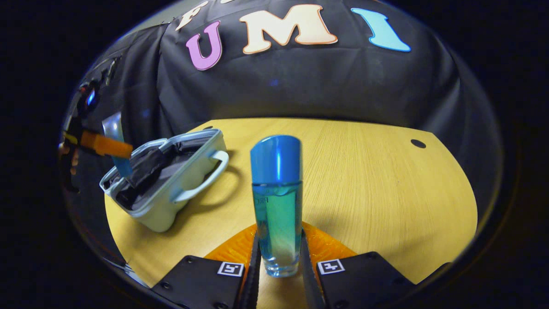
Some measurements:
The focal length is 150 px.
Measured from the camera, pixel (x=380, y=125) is 17.3 in away.
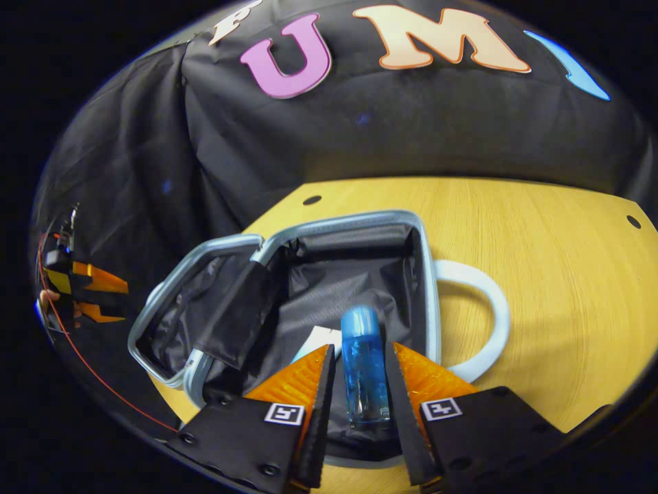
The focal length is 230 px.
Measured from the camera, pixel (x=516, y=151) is 12.6 in away.
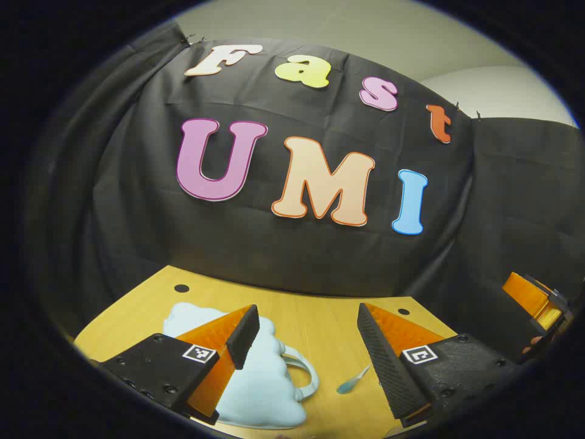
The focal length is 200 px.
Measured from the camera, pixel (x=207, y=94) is 20.0 in away.
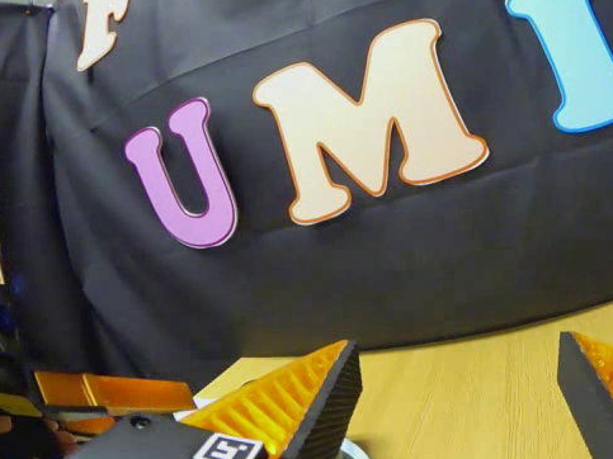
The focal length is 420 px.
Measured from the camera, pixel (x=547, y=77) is 20.3 in away.
